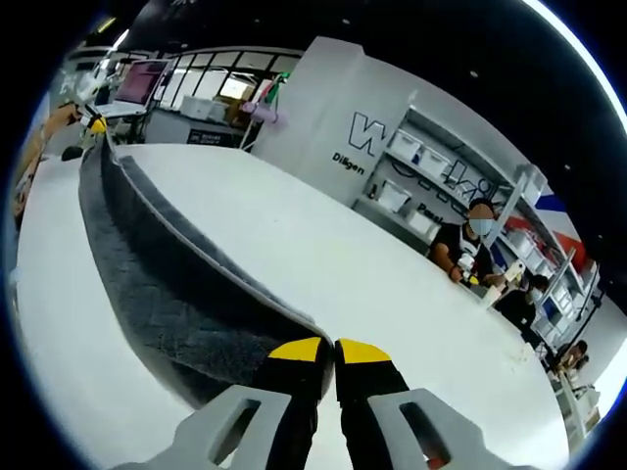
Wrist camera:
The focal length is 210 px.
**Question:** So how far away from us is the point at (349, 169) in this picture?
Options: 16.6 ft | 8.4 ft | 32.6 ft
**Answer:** 8.4 ft

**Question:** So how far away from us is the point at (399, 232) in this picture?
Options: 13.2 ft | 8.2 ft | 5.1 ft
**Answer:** 8.2 ft

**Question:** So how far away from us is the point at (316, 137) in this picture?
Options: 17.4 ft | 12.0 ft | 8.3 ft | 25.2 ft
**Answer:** 8.3 ft

